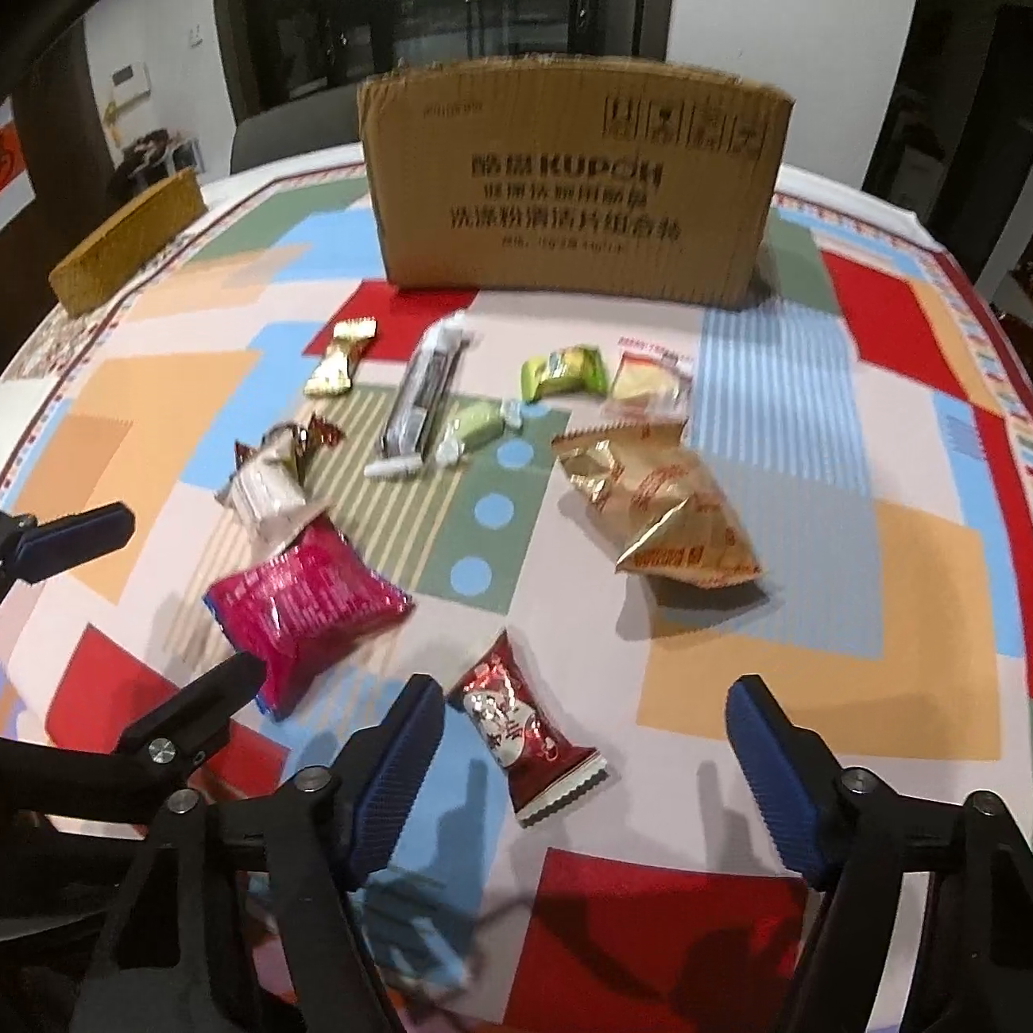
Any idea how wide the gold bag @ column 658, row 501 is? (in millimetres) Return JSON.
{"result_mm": 46}
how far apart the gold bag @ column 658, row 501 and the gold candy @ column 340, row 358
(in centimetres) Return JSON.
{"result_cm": 20.4}
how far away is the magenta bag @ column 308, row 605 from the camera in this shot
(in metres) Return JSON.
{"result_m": 0.158}
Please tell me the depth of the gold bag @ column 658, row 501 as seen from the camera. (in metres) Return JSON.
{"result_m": 0.167}
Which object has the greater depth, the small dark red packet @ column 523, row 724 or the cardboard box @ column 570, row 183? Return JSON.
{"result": "cardboard box"}
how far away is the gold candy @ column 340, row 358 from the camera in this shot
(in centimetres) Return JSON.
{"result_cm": 24.2}
